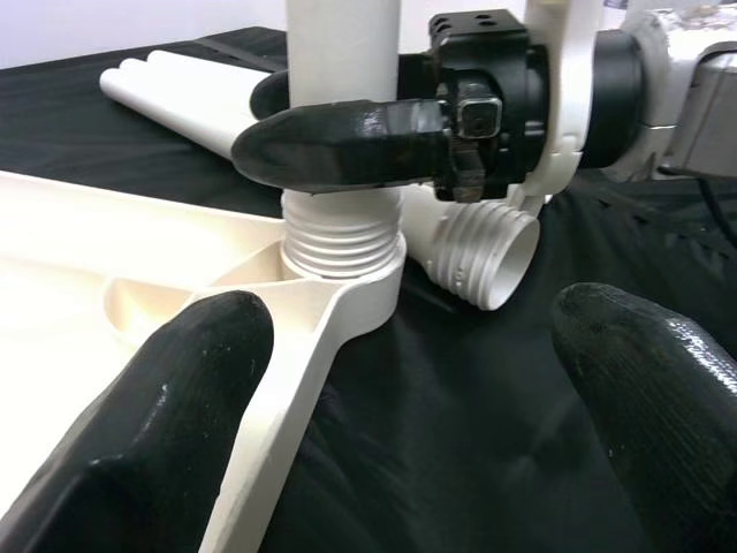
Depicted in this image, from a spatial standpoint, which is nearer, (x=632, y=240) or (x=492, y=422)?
(x=492, y=422)

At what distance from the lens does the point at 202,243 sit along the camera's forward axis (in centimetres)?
21.5

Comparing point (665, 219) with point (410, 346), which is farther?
point (665, 219)

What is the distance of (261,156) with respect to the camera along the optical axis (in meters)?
0.139

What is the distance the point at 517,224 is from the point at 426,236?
0.040 metres

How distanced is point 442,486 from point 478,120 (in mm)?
115

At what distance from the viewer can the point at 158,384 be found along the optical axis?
6.2cm

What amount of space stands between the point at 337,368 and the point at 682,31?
0.528 ft

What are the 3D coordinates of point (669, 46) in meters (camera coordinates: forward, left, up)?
(0.132, -0.085, 0.066)

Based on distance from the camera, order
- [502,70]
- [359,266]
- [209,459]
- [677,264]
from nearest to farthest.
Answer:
[209,459]
[502,70]
[359,266]
[677,264]

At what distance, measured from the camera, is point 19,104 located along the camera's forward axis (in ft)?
1.297

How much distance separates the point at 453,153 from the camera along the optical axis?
0.133 m

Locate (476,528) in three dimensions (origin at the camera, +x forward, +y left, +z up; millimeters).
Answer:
(142, -32, -77)

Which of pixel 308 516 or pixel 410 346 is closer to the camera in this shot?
pixel 308 516

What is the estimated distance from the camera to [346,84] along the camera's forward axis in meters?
0.143

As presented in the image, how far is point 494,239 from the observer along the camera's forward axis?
197mm

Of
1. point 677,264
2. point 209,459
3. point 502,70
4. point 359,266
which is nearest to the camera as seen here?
point 209,459

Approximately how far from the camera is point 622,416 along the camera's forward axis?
0.239ft

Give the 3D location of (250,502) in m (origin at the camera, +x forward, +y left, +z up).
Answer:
(0.125, 0.033, -0.061)

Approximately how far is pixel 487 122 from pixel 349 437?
11.4 centimetres

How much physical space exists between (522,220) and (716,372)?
142 millimetres

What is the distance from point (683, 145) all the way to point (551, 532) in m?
0.127

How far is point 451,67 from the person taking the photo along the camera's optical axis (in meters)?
0.132
